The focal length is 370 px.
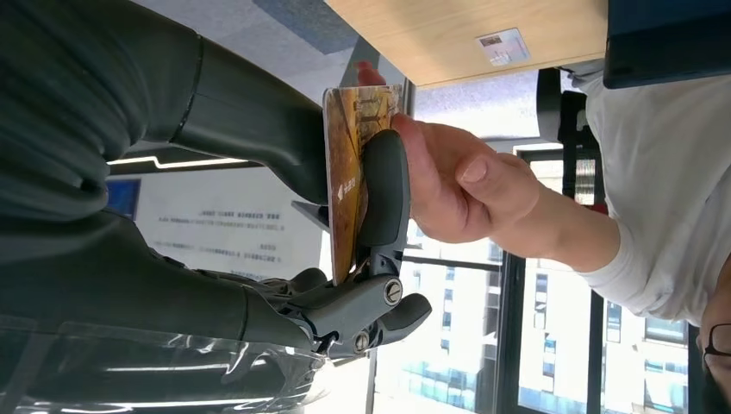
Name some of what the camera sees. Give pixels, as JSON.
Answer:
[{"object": "yellow-orange card", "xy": [345, 185]}]

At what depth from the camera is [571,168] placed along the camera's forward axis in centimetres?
110.6

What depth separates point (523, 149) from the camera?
3.431 meters

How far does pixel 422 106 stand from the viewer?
2898 mm

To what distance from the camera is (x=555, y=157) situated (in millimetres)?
3450
